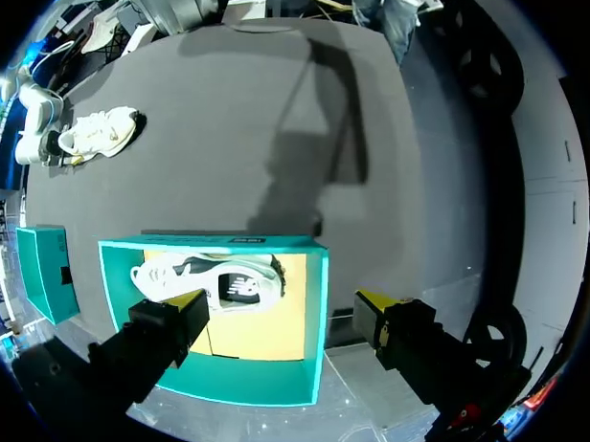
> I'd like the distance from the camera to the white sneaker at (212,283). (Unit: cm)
approx. 27.0 centimeters
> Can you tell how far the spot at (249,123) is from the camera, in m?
approx. 0.372 meters
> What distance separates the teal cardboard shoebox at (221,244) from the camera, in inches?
approx. 10.2 inches
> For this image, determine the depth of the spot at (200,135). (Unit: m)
approx. 0.364 meters
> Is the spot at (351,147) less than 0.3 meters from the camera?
no
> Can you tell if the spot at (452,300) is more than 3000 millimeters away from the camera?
no
